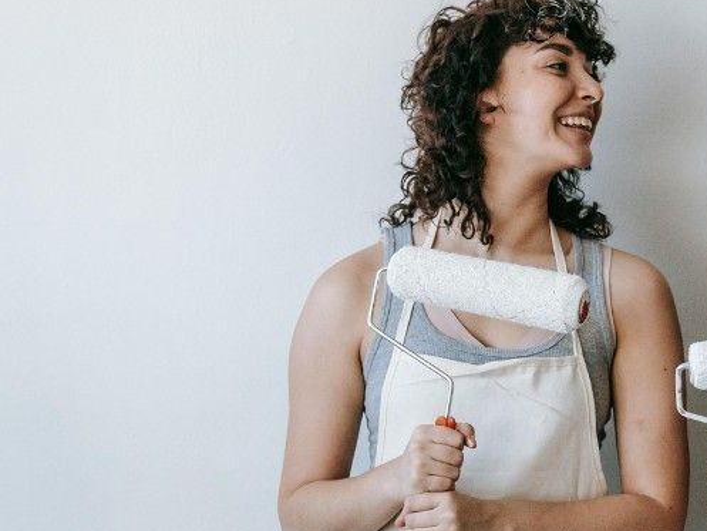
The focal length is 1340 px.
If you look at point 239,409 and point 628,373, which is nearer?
point 628,373

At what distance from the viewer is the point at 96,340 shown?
2064 mm

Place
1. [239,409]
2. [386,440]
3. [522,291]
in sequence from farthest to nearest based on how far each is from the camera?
[239,409] > [386,440] > [522,291]

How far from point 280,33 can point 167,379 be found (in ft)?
1.79

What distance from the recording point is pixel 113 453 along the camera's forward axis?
6.77 ft

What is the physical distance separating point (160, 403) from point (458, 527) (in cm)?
70

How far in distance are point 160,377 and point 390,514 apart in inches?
22.6

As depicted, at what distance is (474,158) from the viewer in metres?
1.76

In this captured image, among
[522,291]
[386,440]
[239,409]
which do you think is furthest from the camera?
[239,409]

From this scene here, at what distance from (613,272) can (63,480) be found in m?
0.92

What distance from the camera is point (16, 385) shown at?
209 cm

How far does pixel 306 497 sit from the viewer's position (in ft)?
5.45

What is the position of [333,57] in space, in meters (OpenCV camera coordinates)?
(-0.03, -0.31, 2.00)

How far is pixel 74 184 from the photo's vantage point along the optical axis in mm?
2061

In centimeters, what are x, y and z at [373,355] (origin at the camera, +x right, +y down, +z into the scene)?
(3, 11, 171)

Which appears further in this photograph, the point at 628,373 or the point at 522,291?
the point at 628,373

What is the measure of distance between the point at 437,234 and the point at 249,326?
0.39m

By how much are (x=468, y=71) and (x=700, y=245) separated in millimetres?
462

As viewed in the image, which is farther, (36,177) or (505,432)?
(36,177)

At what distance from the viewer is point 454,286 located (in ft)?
4.79

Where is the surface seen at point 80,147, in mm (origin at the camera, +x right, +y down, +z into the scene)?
(-412, -178, 2058)

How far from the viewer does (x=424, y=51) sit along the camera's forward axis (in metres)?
1.86

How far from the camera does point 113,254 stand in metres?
2.05
